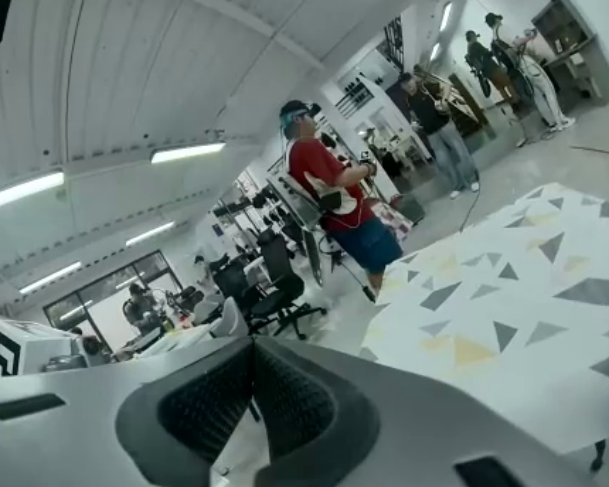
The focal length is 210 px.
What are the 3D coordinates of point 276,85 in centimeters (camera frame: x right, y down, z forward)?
(-34.4, -257.2, 297.0)

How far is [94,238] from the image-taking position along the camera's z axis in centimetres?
278.6

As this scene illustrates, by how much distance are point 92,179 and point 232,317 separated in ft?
8.359

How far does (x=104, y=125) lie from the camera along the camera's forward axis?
1380mm

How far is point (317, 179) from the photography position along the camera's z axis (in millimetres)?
1217

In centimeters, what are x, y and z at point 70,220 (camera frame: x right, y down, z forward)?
(-346.7, -30.5, 200.6)

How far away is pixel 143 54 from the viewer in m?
1.089

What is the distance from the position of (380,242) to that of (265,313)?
4.612 feet

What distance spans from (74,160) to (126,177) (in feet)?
3.224

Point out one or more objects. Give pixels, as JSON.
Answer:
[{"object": "cloth", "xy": [536, 303]}]

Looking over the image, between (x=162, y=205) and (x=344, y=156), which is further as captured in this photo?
(x=162, y=205)

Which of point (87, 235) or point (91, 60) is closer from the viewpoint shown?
point (91, 60)

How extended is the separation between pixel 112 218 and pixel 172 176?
1438 mm

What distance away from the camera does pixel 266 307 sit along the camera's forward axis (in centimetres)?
221.1

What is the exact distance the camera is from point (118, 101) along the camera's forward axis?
129.5cm

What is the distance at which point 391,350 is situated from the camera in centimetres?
49.1

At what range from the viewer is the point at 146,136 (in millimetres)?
2021

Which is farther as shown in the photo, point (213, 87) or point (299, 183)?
point (213, 87)
